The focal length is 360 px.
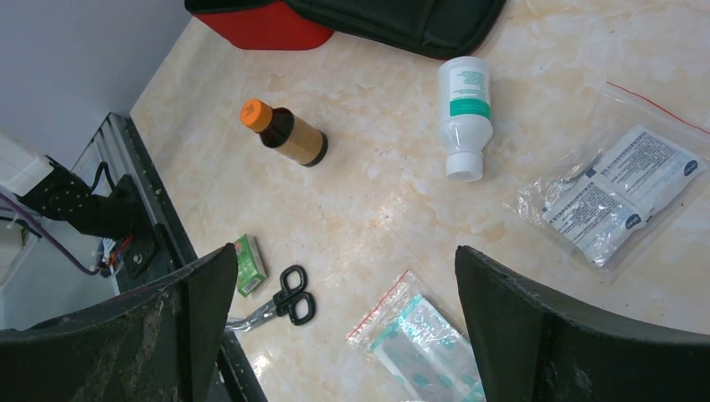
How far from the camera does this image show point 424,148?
34.9cm

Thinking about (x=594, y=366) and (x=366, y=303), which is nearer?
(x=594, y=366)

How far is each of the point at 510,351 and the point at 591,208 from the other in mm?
196

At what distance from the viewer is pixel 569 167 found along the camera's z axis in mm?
278

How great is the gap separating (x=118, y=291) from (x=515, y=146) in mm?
591

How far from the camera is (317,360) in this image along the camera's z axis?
351 millimetres

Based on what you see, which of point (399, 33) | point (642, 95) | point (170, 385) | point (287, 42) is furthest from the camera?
point (287, 42)

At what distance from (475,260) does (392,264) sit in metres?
0.213

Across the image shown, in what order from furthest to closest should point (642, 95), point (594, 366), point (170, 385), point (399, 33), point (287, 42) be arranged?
point (287, 42), point (399, 33), point (642, 95), point (170, 385), point (594, 366)

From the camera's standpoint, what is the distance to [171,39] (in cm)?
73.5

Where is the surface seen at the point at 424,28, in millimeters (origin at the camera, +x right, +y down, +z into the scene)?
(67, -167, 345)

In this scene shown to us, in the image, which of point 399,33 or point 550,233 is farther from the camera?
point 399,33

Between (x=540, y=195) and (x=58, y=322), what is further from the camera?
(x=540, y=195)

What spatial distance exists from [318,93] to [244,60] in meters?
0.181

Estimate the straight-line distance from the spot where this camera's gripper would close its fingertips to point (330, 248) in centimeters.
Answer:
23.0

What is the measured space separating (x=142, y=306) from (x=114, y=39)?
0.792 meters

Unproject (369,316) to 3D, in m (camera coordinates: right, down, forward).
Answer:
(0.013, 0.104, 0.333)

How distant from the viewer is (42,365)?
0.054 meters

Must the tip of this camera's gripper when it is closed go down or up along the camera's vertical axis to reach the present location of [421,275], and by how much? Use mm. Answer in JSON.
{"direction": "down", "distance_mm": 42}

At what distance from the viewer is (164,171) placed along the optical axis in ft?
1.925

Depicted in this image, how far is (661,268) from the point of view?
234 millimetres

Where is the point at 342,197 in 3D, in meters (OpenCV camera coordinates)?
(-0.013, -0.007, 0.384)

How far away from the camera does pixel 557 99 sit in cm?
29.6

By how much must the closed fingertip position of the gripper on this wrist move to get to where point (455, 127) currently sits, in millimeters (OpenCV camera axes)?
(84, -81, 142)

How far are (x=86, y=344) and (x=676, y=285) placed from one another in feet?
0.996

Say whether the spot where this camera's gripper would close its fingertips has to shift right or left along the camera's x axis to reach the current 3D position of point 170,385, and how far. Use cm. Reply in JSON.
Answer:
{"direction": "left", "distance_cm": 4.4}

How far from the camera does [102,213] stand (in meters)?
0.523
